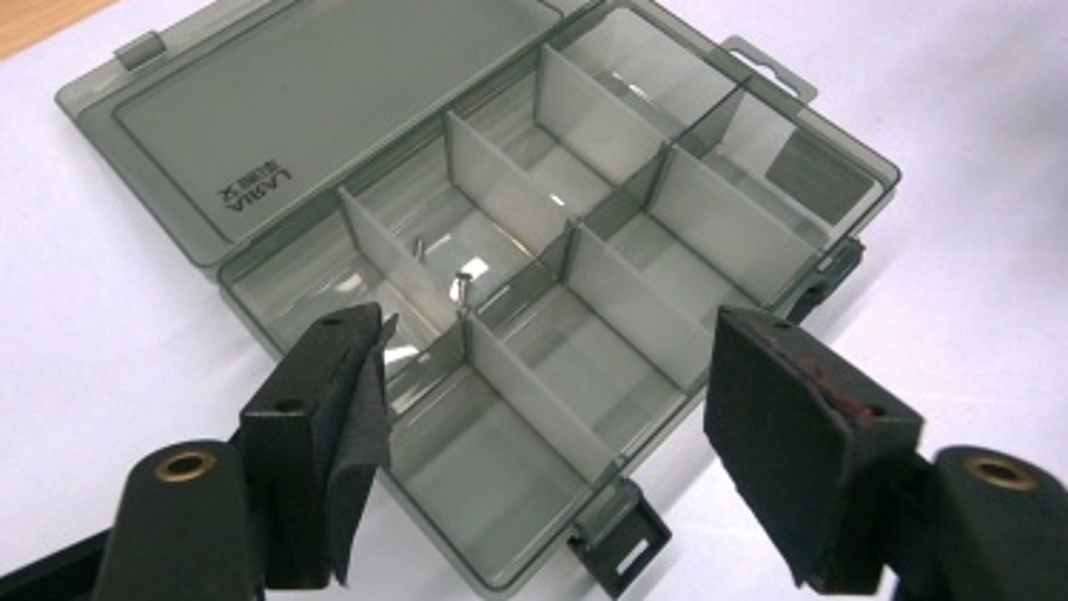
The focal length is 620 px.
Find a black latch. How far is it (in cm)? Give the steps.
Pixel: (622, 534)
Opposite edges: (588, 568), (651, 510)
Apparent span = √((651 - 588)² + (568 - 510)²) = 86 px
Actual span ≈ 2.6 cm
Depth = focal length × actual span / apparent span = 620 × 2.6 / 86 = 18.7 cm
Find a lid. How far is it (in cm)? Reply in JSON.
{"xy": [246, 101], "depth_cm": 26.7}
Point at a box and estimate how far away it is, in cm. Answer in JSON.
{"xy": [485, 155], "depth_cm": 21.9}
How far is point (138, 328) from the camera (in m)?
0.23
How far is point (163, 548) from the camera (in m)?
0.06
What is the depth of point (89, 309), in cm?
23.0
